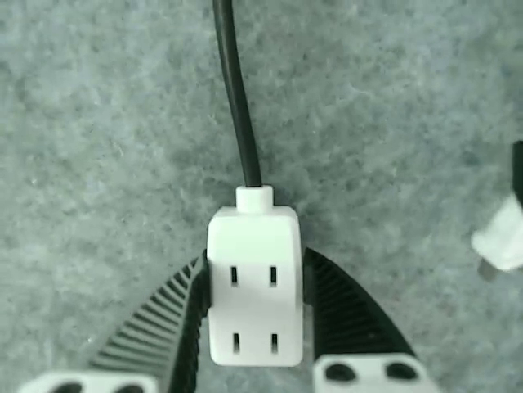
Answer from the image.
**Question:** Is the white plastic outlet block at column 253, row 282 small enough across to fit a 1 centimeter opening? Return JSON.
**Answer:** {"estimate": false}

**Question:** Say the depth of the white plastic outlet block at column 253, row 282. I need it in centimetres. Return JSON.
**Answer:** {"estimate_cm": 10.8}

